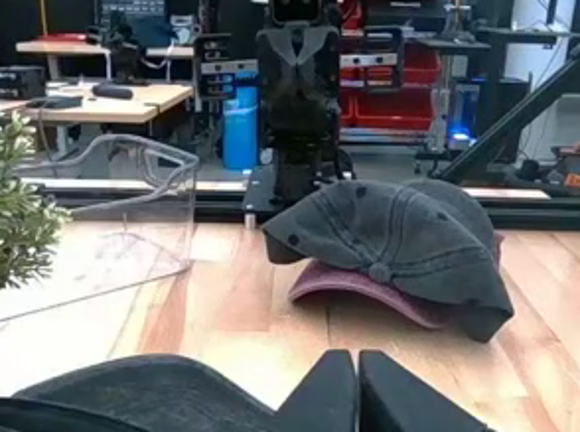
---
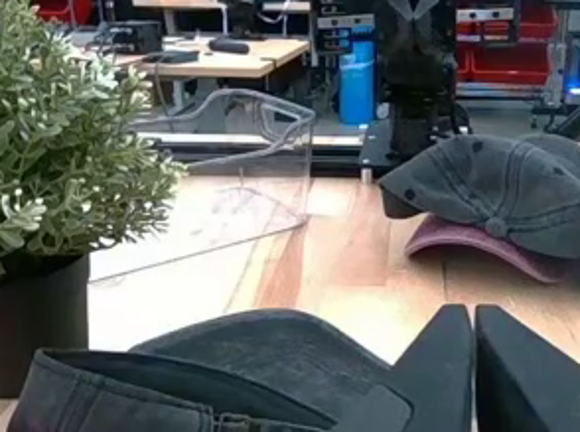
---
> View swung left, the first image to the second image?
yes
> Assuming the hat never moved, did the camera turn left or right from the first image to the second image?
left
